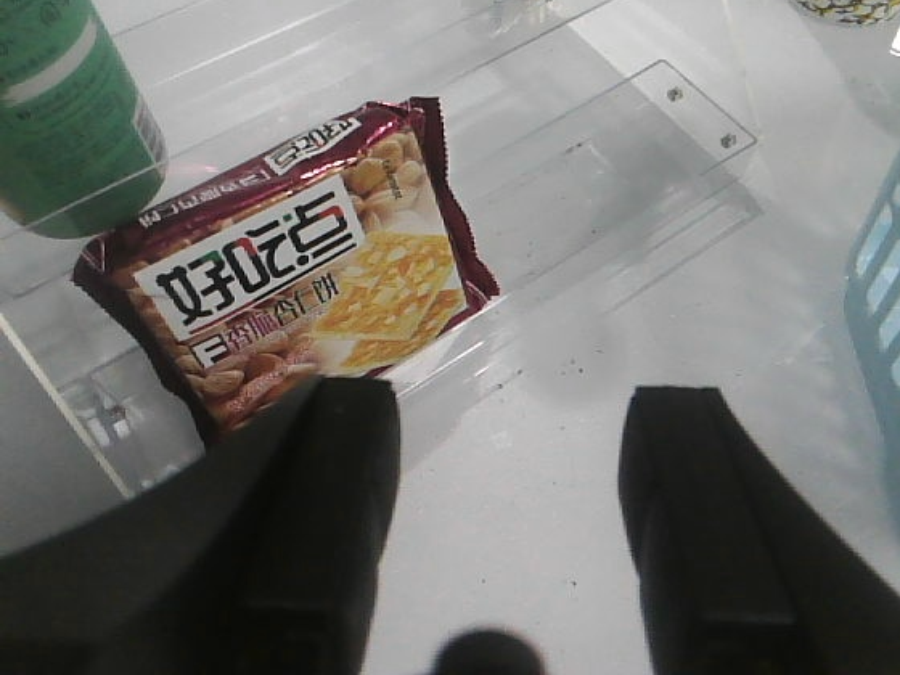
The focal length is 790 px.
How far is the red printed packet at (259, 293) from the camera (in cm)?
30.8
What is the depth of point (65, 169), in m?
0.277
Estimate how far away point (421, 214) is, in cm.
33.2
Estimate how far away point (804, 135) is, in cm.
47.7
